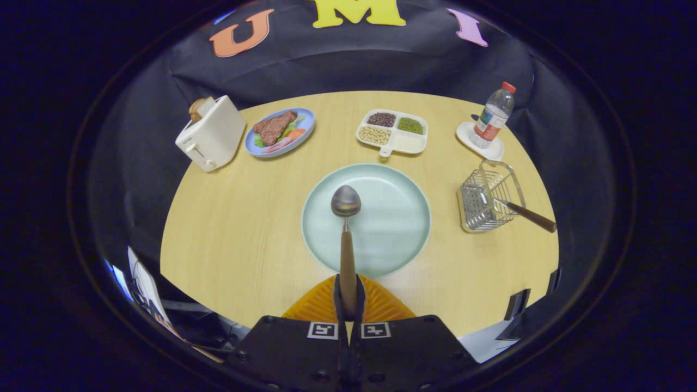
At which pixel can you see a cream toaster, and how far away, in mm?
(212,133), 277 mm

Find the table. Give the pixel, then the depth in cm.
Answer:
[234, 228], 29.2 cm

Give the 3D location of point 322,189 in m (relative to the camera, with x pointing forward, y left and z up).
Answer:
(0.298, 0.054, 0.020)

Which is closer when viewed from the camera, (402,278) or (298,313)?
(298,313)

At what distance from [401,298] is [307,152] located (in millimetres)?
380

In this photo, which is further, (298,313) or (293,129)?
(293,129)

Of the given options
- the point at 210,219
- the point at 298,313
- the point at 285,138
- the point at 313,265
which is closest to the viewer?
the point at 298,313

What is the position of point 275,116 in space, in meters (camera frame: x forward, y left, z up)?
(0.418, 0.227, 0.275)

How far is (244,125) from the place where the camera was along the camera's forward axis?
1.431ft

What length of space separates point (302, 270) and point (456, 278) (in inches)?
9.68

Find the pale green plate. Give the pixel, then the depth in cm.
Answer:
(392, 239), 26.0 cm

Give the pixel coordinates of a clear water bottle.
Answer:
(493, 116)

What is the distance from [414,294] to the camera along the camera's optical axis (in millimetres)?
212

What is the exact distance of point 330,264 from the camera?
0.241 meters

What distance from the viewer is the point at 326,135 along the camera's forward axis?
406mm

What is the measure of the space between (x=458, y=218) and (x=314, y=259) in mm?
258

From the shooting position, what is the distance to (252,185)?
0.348m

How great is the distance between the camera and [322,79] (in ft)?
1.719

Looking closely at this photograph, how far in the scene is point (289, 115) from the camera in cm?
41.4

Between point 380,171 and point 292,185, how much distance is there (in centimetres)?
17.5

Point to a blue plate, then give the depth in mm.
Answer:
(308, 123), 407 mm

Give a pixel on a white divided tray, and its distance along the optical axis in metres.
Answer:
(393, 132), 0.366 metres

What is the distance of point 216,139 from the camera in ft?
0.981
